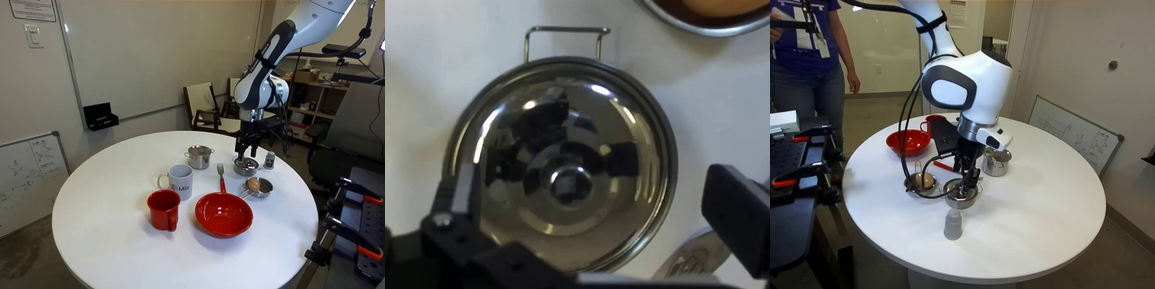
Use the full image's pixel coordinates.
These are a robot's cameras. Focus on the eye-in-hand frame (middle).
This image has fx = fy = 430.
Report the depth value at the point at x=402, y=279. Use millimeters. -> 105 millimeters
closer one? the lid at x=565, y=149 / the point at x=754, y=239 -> The point at x=754, y=239
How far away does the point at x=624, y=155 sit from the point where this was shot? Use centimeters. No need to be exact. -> 18 centimeters
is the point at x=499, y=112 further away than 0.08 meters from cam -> Yes
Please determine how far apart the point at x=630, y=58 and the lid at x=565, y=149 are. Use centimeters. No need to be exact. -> 7 centimeters
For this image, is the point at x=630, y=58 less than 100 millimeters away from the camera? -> No
